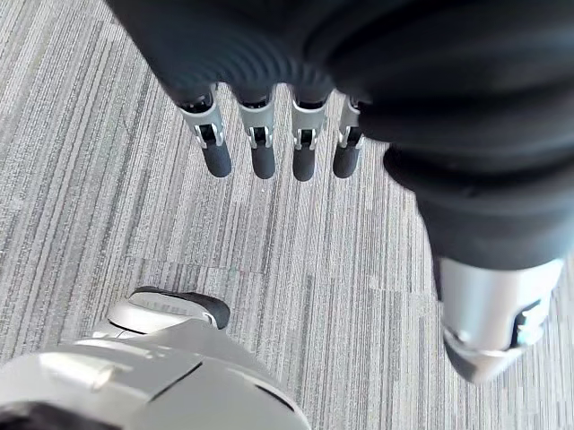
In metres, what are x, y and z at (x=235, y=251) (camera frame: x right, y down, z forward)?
(-0.133, 0.064, 0.605)

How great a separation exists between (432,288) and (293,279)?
1.715 ft

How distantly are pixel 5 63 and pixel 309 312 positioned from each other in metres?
0.78

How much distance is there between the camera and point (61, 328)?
45.4cm

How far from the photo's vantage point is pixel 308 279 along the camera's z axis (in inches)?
26.80

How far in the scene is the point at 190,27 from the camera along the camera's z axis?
6.2cm

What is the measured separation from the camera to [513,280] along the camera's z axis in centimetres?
6.6

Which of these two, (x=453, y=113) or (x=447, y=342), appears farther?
(x=447, y=342)

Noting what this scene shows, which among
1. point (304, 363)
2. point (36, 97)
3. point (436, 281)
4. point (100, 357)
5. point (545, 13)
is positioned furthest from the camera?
point (304, 363)

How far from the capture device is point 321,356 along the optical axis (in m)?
0.67

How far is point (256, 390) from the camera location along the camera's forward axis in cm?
18.1

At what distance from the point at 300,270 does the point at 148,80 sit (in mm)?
540

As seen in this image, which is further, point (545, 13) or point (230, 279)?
point (230, 279)

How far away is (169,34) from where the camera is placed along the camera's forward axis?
0.06m

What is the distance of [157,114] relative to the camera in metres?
0.58

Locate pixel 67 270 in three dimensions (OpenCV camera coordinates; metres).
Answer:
(-0.393, 0.084, 0.470)

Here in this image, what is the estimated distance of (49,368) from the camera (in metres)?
0.14

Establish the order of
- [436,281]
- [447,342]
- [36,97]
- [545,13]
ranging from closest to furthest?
[545,13], [436,281], [447,342], [36,97]

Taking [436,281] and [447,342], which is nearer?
[436,281]

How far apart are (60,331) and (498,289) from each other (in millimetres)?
610

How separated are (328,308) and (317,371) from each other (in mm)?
148

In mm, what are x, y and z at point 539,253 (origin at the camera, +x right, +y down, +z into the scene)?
(54, 7, 61)

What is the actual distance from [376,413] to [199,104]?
85.3cm
